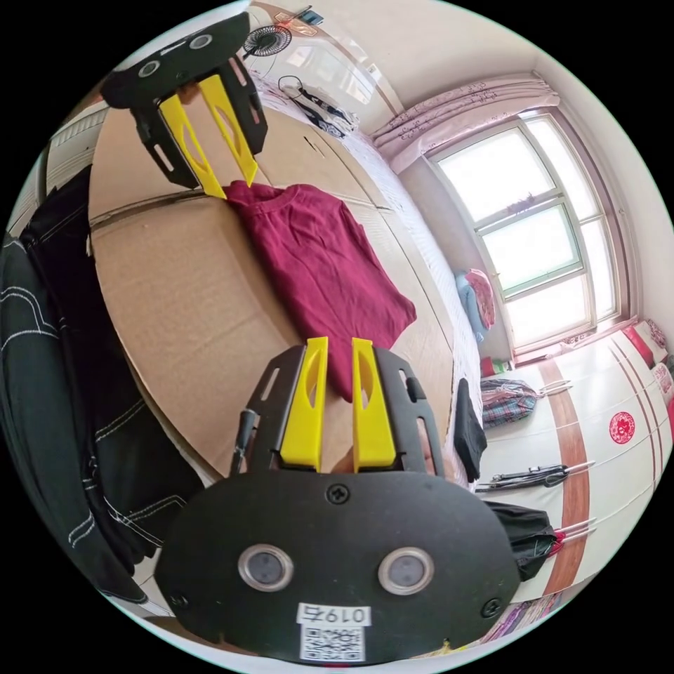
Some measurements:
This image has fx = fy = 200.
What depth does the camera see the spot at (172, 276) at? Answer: 122 millimetres
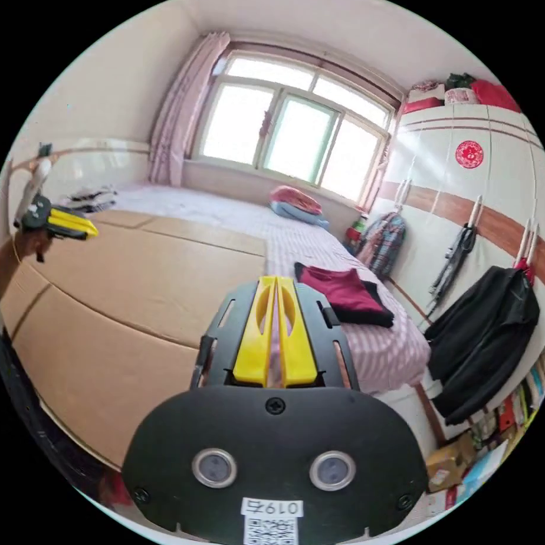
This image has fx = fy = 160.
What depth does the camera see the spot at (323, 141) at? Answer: 1791 millimetres
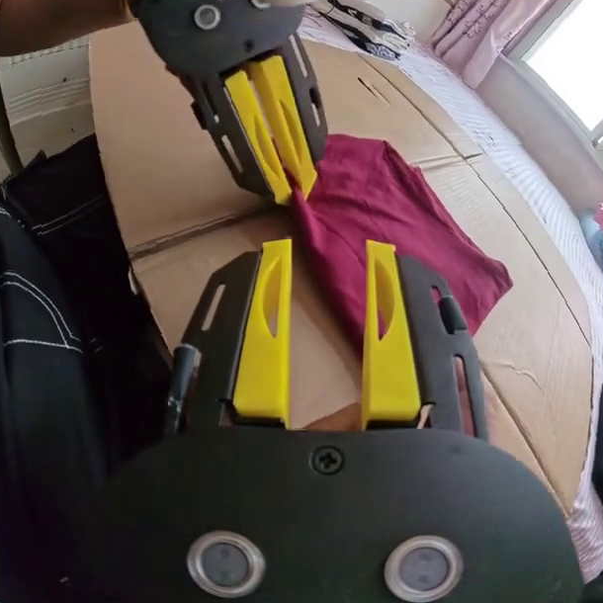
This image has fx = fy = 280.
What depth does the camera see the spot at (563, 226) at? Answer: 852 millimetres
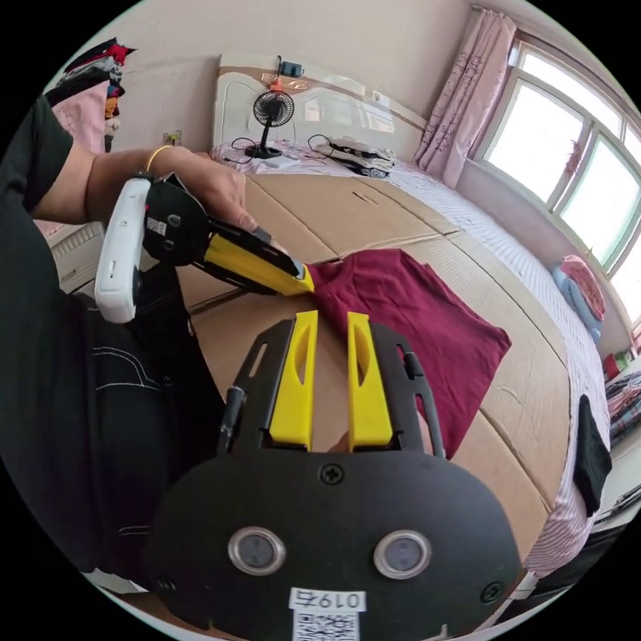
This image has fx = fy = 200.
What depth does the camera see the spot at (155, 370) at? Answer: 221 millimetres
